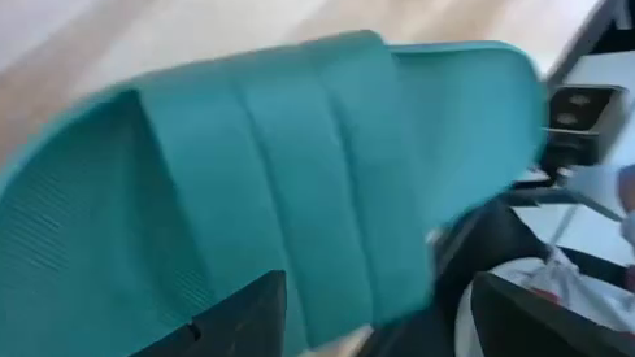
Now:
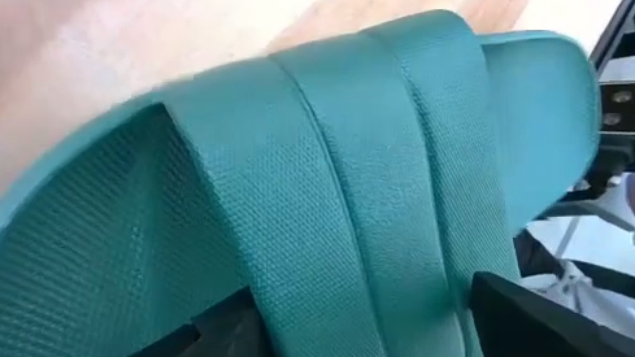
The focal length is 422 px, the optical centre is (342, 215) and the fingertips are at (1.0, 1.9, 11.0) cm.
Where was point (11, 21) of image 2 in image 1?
[88, 27]
